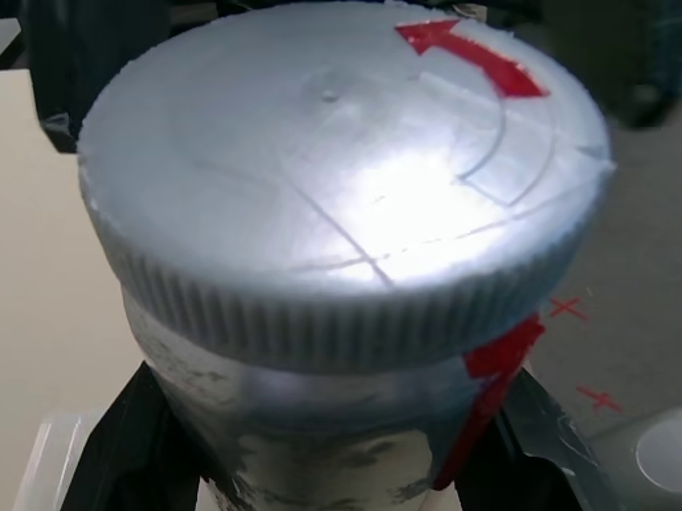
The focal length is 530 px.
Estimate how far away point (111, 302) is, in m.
0.363
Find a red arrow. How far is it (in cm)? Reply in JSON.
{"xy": [505, 72], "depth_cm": 6.4}
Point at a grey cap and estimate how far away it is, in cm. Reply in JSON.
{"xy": [348, 185], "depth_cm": 5.6}
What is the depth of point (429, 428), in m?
0.072
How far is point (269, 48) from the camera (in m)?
0.070
